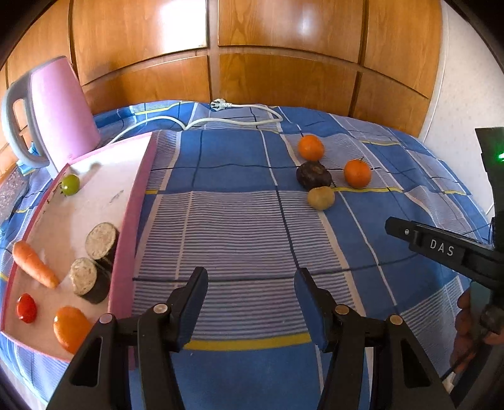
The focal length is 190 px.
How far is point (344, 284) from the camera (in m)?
0.132
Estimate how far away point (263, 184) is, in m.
0.212
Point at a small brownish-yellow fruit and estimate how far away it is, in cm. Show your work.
Pixel: (321, 198)
Opposite edges: (318, 187), (323, 210)
Size in the image = √((323 - 318)² + (210 - 187)²) = 24 px
Real size ≈ 2.3 cm
Distance from the camera = focal length · real size / size in the image = 190 · 2.3 / 24 = 18.2 cm
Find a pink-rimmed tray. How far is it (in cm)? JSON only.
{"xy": [112, 174], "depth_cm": 21.9}
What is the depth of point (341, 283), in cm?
13.2
